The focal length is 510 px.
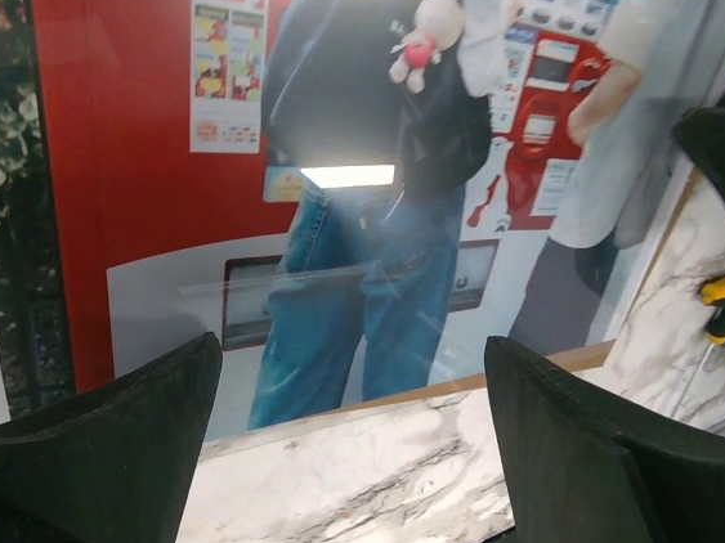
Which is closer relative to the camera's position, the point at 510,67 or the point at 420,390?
the point at 510,67

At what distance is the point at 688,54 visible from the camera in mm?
205

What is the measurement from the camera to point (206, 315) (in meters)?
0.15

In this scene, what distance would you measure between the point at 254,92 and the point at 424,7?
53 mm

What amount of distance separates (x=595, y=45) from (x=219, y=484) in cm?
21.3

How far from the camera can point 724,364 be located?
1.402 feet

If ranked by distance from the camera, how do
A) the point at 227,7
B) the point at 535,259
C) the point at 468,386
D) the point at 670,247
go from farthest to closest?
the point at 670,247, the point at 468,386, the point at 535,259, the point at 227,7

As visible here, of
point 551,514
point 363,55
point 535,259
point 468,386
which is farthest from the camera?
point 468,386

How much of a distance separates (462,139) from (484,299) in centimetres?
7.4

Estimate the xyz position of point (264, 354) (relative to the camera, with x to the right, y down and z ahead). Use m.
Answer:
(-0.033, 0.028, 0.169)

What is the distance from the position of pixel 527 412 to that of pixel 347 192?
0.08 m

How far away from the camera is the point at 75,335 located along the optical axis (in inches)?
5.31

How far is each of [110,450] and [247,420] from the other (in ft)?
0.31

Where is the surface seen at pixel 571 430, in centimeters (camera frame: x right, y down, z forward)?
(3.7, 2.8, 8.6)

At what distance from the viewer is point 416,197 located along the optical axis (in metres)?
0.17

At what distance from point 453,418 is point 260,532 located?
0.10m

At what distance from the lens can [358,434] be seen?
0.22 metres

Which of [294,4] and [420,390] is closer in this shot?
[294,4]

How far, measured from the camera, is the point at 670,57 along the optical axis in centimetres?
20.0

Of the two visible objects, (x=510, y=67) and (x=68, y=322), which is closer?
(x=68, y=322)

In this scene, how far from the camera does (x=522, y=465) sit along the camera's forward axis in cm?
11.4

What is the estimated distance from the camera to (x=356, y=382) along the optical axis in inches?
7.81

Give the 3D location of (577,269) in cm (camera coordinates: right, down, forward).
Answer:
(10.3, -0.1, 23.8)
